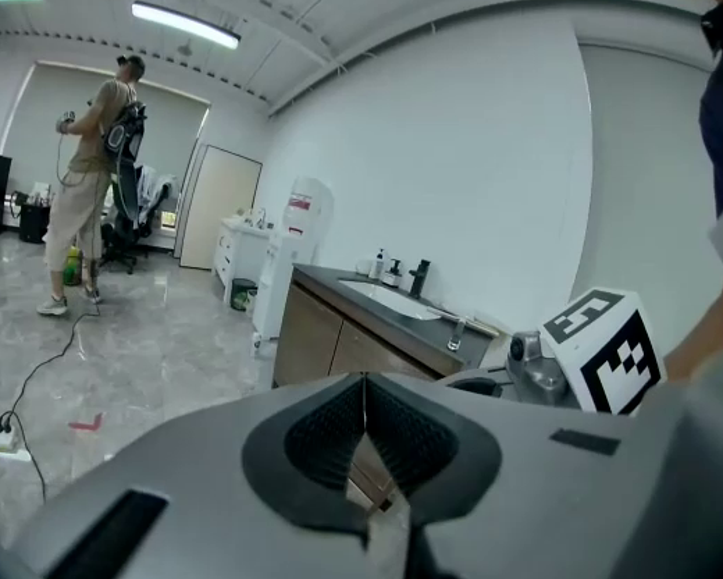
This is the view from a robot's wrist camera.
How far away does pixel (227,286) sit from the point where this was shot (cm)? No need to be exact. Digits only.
192
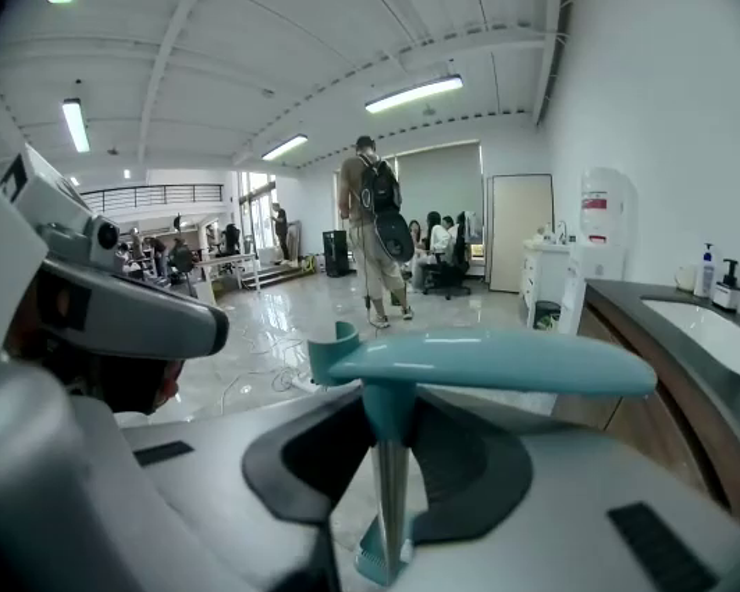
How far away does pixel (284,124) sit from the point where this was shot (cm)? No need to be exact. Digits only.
265
